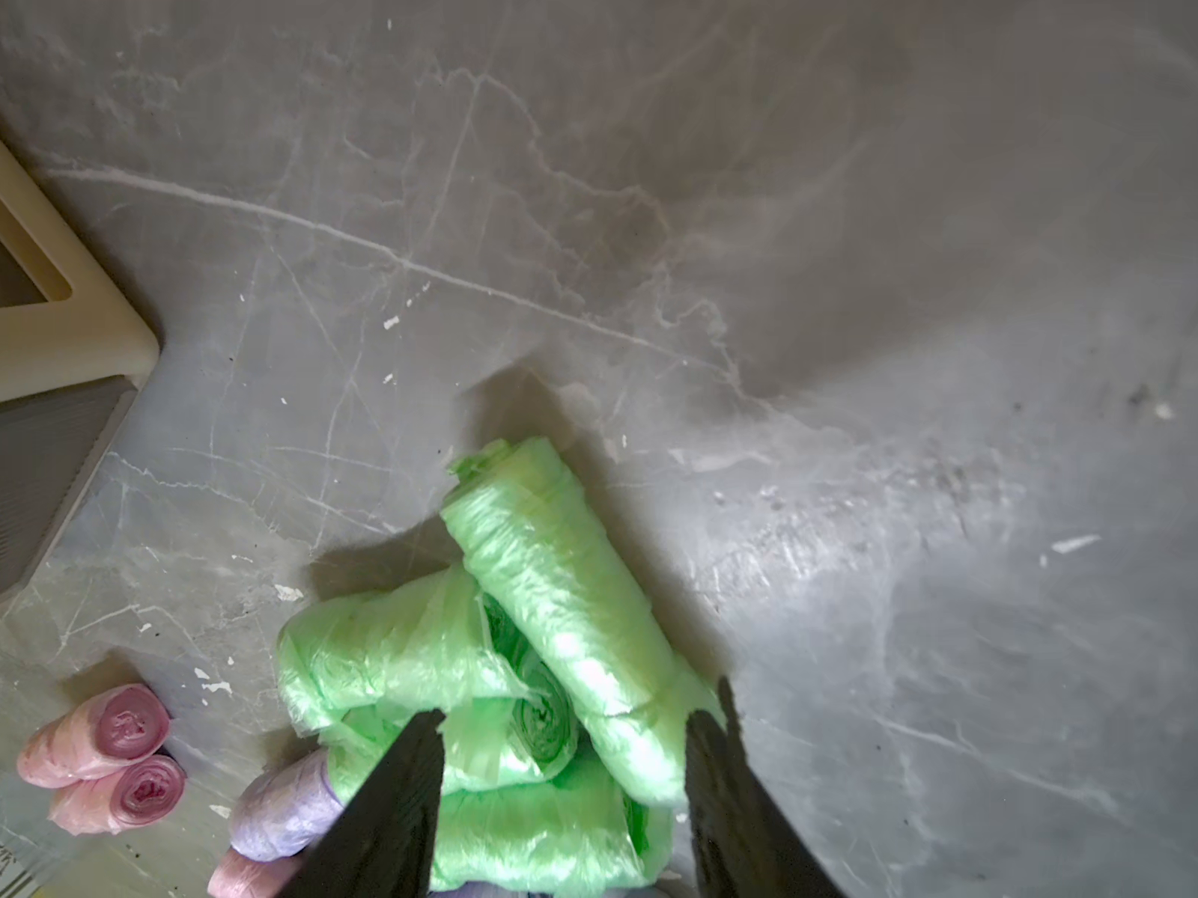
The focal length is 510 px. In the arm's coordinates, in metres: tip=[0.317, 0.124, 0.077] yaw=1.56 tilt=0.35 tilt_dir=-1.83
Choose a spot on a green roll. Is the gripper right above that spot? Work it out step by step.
Green roll: at (543, 559)
Spot straight below the gripper: (615, 580)
Error right in the picture ~ -0.018 m
Error up in the picture ~ 0.007 m
Picture right, in the arm's axes = (cos(yaw), sin(yaw)) = (cos(1.56), sin(1.56)) = (0.011, 1.000)
Picture up, in the arm's axes = (-sin(yaw), cos(yaw)) = (-1.000, 0.011)
Move = error right * picture right + error up * picture up = -0.018 * (0.011, 1.000) + 0.007 * (-1.000, 0.011) = (-0.007, -0.018) m
Goal = tip + move = (0.317, 0.124) + (-0.007, -0.018) = (0.310, 0.106) m
Distance to move = sqrt((-0.007)**2 + (-0.018)**2) = 0.019 m
Lined up (within 0.02 m)? 0.019 < 0.02, so yes
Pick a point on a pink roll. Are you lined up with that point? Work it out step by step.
Pink roll: at (113, 731)
Spot straight below the gripper: (615, 580)
Error right in the picture ~ -0.274 m
Error up in the picture ~ -0.158 m
Picture right, in the arm's axes = (cos(yaw), sin(yaw)) = (cos(1.56), sin(1.56)) = (0.011, 1.000)
Picture up, in the arm's axes = (-sin(yaw), cos(yaw)) = (-1.000, 0.011)
Move = error right * picture right + error up * picture up = -0.274 * (0.011, 1.000) + (-0.158) * (-1.000, 0.011) = (0.155, -0.276) m
Goal = tip + move = (0.317, 0.124) + (0.155, -0.276) = (0.472, -0.152) m
Distance to move = sqrt(0.155**2 + (-0.276)**2) = 0.317 m
Lined up (within 0.02 m)? 0.317 >= 0.02, so no
